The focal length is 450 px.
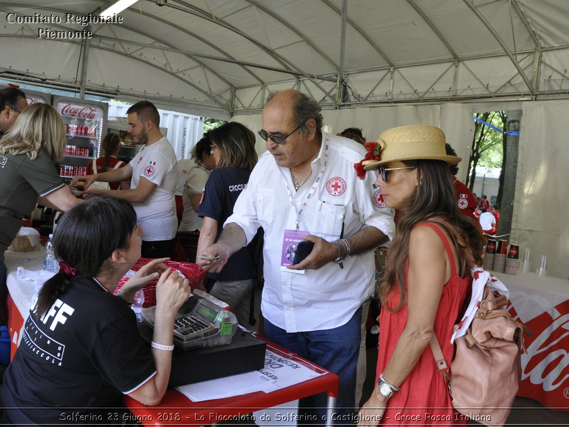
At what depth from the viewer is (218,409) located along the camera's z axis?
1.32 metres

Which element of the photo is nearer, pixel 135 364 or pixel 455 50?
pixel 135 364

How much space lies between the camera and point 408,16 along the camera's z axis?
21.7 ft

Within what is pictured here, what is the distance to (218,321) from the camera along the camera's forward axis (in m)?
1.52

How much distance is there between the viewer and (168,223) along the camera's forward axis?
12.0 ft

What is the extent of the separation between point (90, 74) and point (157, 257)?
24.4 ft

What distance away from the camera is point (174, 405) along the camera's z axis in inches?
52.8

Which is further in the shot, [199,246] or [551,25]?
[551,25]

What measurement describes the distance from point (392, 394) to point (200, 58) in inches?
407

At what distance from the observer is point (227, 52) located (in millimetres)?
9876

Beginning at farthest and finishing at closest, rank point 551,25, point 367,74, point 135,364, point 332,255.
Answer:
point 367,74 → point 551,25 → point 332,255 → point 135,364

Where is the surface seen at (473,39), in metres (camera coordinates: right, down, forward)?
(2.68, -2.47, 6.49)

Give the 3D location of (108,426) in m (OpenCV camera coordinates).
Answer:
(-0.56, 0.68, 1.43)

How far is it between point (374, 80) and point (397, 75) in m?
0.49

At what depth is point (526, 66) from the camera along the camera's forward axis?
617cm

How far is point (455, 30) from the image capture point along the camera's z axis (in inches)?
257

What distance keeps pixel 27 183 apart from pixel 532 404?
3968 mm

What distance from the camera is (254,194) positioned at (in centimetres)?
214

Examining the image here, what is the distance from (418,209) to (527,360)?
9.80 ft

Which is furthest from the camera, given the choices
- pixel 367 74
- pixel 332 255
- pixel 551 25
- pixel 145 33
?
pixel 145 33

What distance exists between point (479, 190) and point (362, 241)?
15.5 m

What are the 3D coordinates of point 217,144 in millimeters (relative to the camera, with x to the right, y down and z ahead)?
(-426, -438, 2885)

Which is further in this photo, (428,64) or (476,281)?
(428,64)
